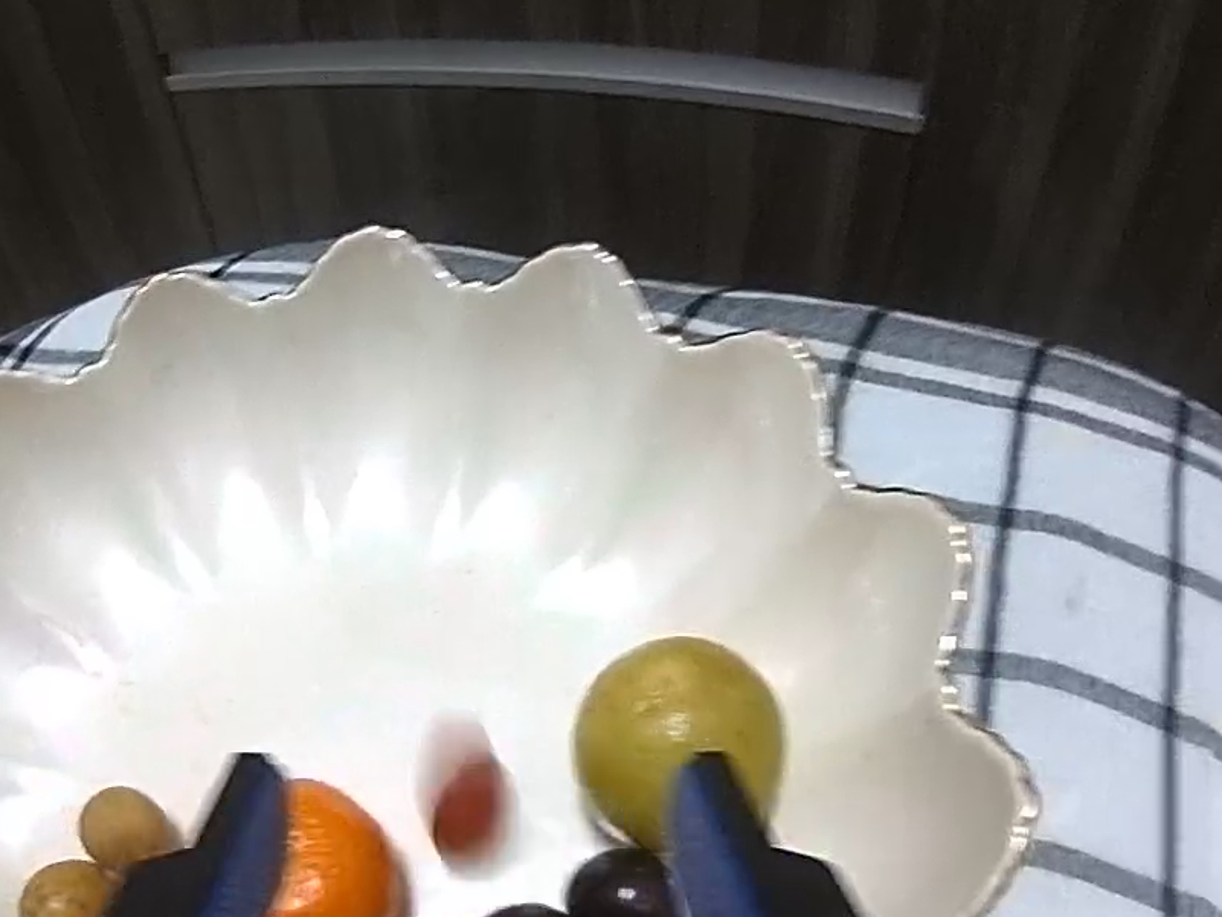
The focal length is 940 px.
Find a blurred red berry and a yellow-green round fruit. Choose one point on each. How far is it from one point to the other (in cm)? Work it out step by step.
Blurred red berry: pixel (470, 798), depth ≈ 21.5 cm
Yellow-green round fruit: pixel (673, 722), depth ≈ 18.2 cm
Offset across the image ≈ 4.8 cm
Depth offset = 21.5 - 18.2 = 3.3 cm
Distance = √(offset across the image² + depth offset²) = √(4.8² + 3.3²) = 5.8 cm
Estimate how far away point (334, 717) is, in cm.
24.1
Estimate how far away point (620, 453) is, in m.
0.252
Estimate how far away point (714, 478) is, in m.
0.236
